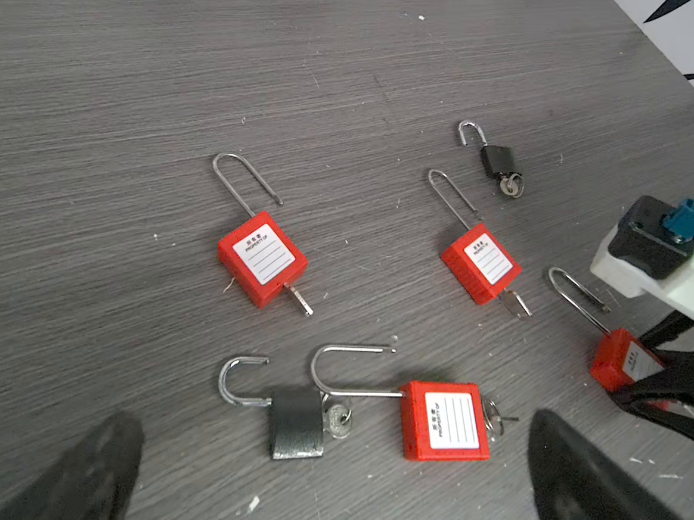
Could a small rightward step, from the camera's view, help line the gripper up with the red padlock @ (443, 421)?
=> yes
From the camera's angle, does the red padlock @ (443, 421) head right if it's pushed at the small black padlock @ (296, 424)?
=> no
